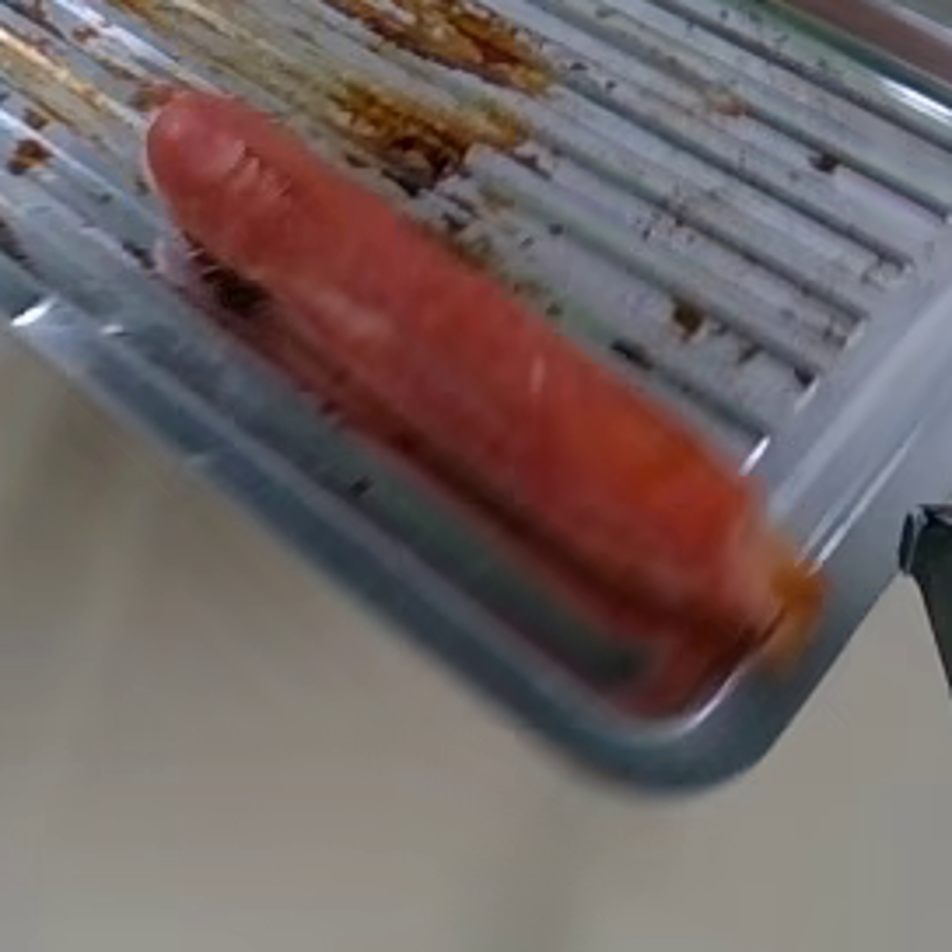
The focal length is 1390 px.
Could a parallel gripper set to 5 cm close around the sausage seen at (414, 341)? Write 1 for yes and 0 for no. 1
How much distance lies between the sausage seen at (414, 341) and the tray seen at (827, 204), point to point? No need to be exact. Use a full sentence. As the crow flies, the sausage seen at (414, 341) to the tray seen at (827, 204) is 7 cm.
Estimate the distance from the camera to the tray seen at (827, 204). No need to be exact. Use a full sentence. The scene depth at the tray seen at (827, 204) is 20 cm.
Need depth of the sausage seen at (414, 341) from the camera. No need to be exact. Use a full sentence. The photo places the sausage seen at (414, 341) at a depth of 17 cm.
